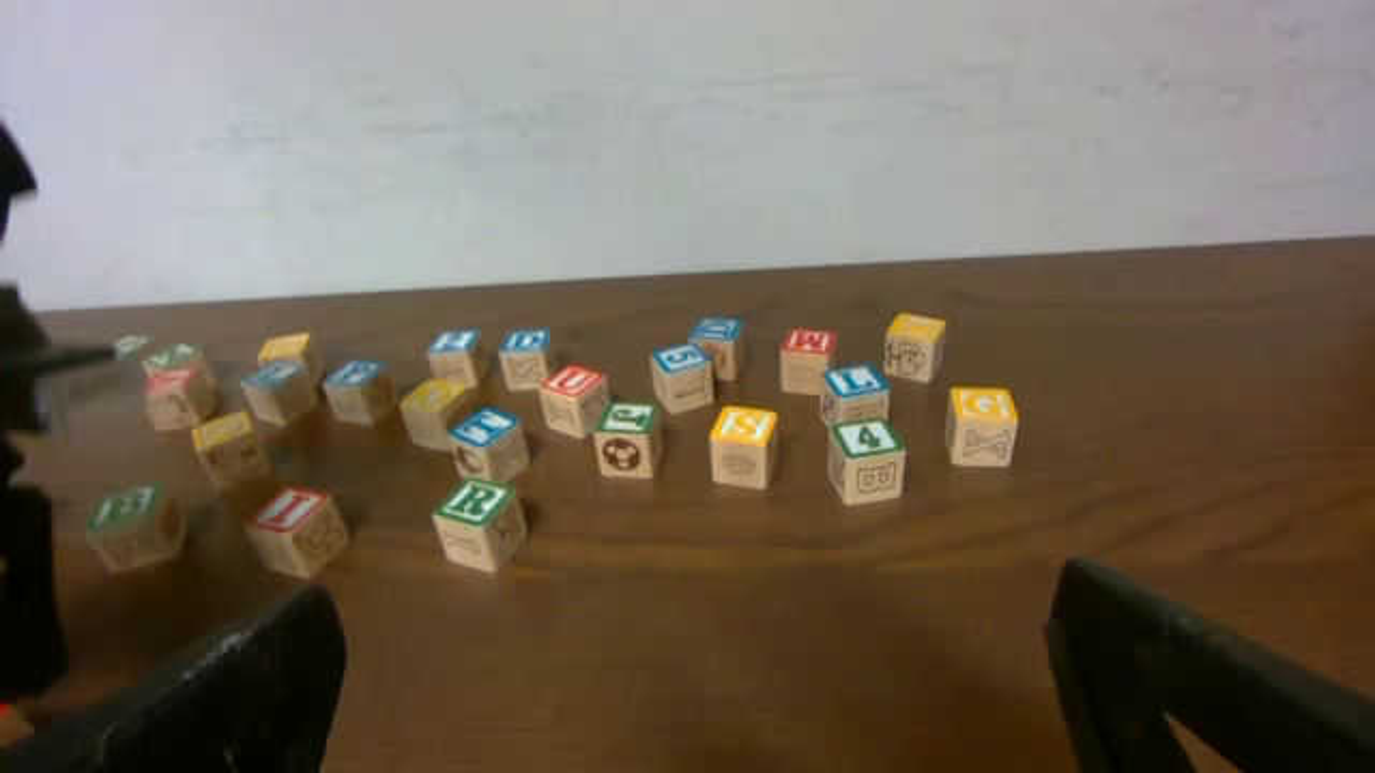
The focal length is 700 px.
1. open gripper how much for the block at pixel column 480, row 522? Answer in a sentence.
The real-world width of the block at pixel column 480, row 522 is close to 39 millimetres.
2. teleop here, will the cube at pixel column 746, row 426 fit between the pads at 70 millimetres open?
yes
